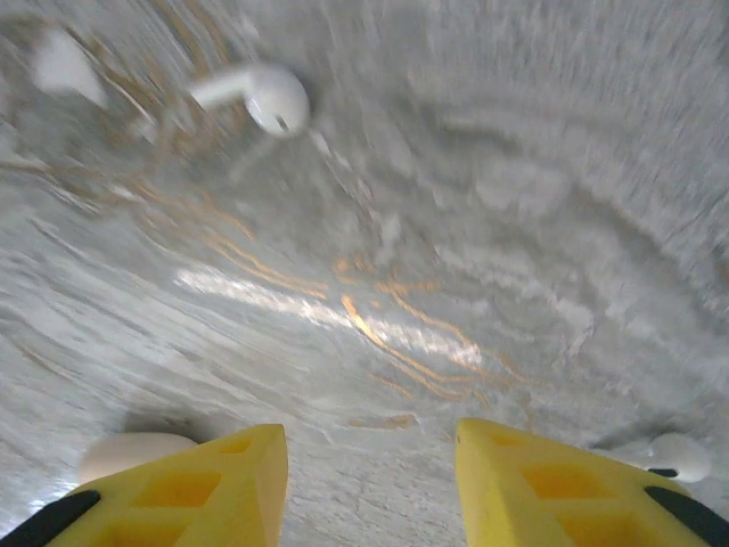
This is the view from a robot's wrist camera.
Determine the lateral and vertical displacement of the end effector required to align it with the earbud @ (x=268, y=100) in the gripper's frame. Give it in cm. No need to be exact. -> 3 centimetres left, 6 centimetres up
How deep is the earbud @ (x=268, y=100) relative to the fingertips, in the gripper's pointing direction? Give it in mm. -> Approximately 62 millimetres
